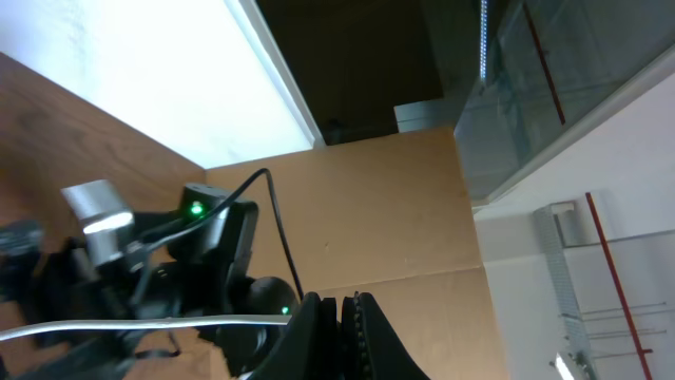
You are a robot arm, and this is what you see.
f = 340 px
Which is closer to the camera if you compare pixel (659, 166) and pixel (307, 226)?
pixel (307, 226)
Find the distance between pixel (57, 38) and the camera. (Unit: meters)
approximately 0.50m
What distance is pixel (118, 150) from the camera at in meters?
approximately 0.72m
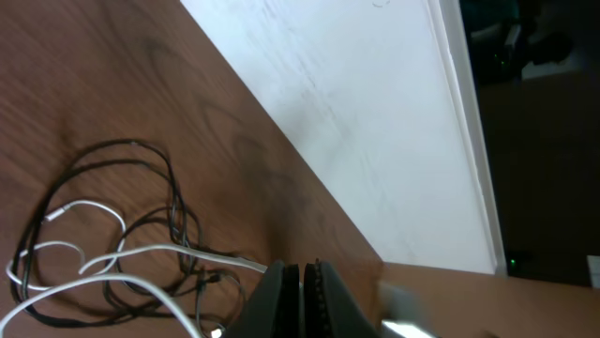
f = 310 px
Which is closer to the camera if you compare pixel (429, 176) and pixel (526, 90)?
pixel (429, 176)
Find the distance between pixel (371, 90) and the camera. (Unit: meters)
approximately 0.51m
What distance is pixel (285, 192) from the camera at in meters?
approximately 0.69m
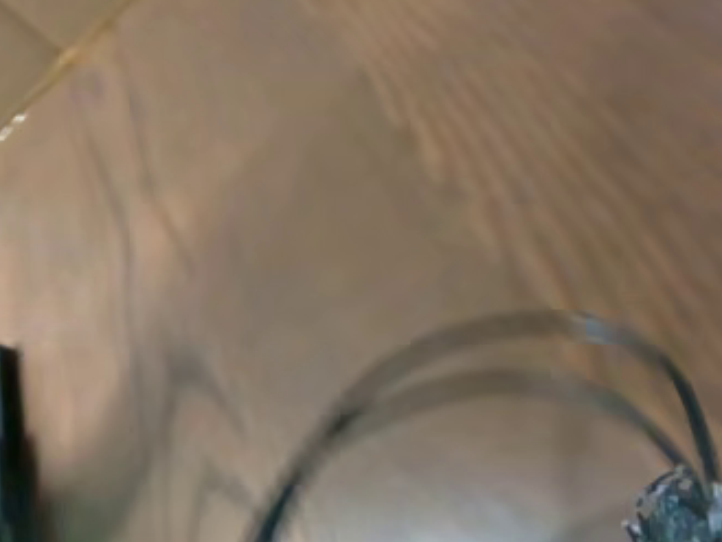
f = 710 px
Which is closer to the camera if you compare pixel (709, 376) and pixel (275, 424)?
pixel (709, 376)
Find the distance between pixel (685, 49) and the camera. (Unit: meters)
approximately 0.40m
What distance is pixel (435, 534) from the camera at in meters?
approximately 0.34m
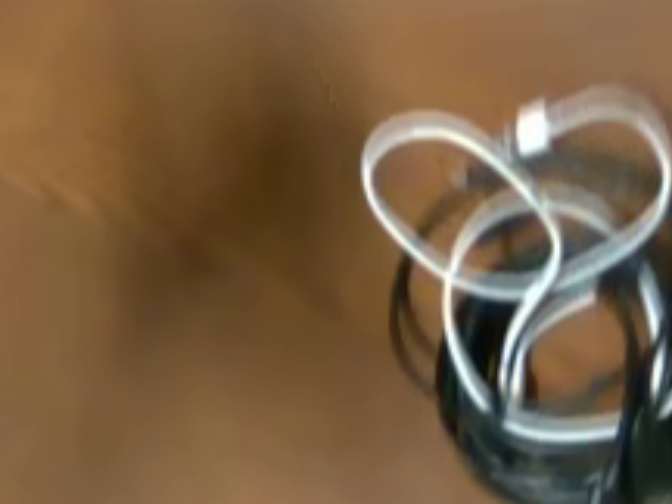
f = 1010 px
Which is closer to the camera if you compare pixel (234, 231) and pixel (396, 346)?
pixel (396, 346)
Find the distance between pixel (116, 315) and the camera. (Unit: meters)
approximately 0.55m
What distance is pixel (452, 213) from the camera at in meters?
approximately 0.47m
